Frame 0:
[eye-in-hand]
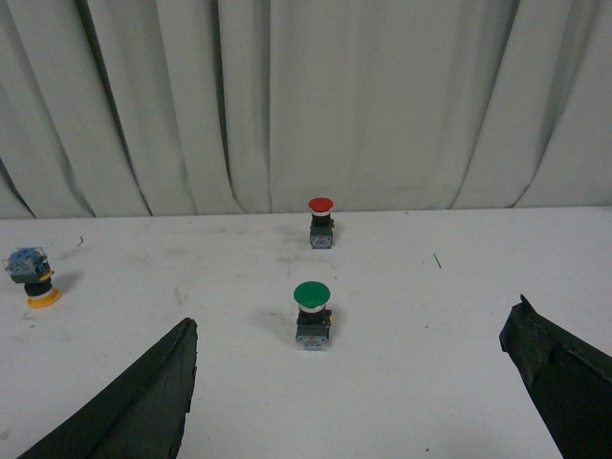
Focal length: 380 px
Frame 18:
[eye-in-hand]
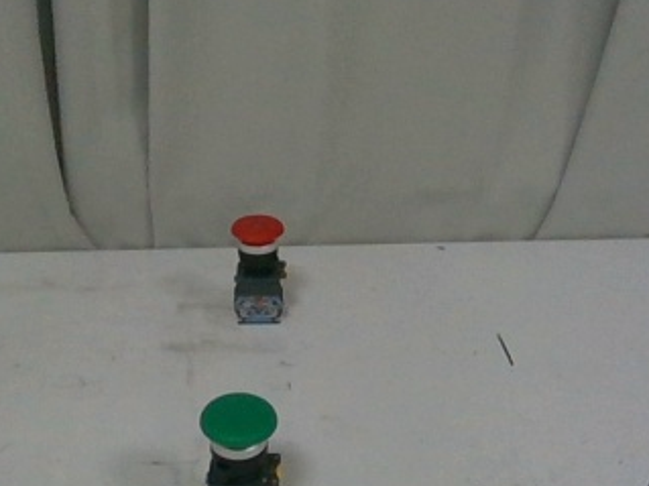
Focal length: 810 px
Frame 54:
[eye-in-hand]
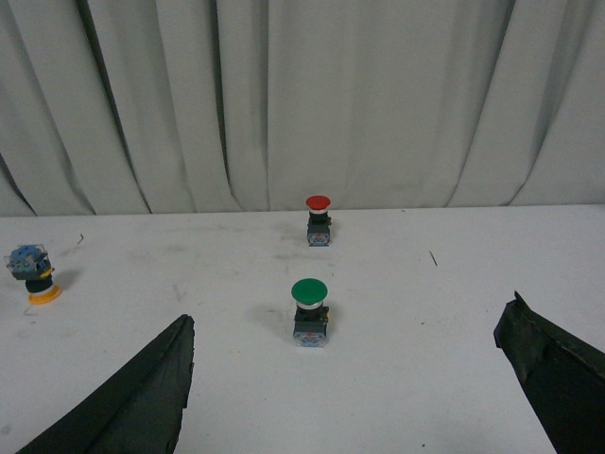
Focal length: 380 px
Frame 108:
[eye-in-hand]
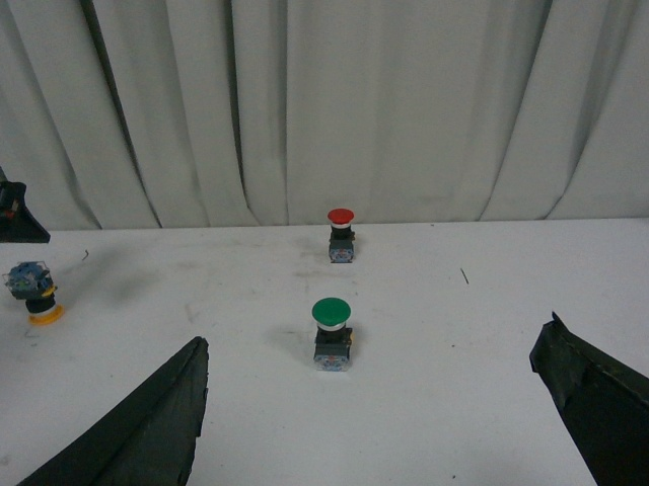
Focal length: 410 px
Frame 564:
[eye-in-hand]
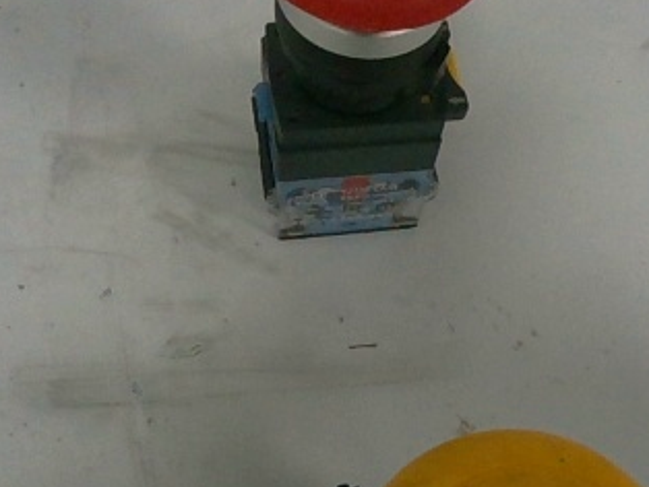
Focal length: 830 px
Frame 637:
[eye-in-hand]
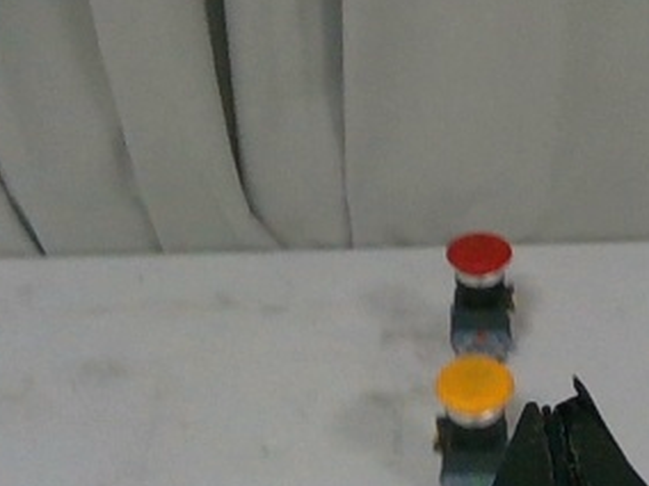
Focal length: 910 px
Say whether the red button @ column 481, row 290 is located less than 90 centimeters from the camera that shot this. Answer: yes
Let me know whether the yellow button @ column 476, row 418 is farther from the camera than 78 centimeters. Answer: no
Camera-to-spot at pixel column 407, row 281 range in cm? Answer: 62.4 centimeters
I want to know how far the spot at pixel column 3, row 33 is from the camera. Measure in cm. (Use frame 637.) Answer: 56.2 centimeters
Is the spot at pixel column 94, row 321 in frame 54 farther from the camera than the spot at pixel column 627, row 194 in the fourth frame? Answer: no
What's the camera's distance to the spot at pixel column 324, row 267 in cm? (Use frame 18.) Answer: 67.7 centimeters
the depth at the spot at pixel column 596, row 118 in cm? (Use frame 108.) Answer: 58.4 centimeters
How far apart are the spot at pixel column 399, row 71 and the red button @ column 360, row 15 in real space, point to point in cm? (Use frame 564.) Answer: 2.0 centimeters
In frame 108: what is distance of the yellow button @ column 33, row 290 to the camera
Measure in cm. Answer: 47.0 centimeters
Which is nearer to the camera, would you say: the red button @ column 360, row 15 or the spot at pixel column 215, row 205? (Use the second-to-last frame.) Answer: the red button @ column 360, row 15
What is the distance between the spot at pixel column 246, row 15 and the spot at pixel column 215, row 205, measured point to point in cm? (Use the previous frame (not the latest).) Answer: 5.6 centimeters
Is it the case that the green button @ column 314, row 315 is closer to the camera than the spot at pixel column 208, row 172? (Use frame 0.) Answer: yes
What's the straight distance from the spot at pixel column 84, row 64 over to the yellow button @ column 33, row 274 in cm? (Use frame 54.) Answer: 31.2 centimeters
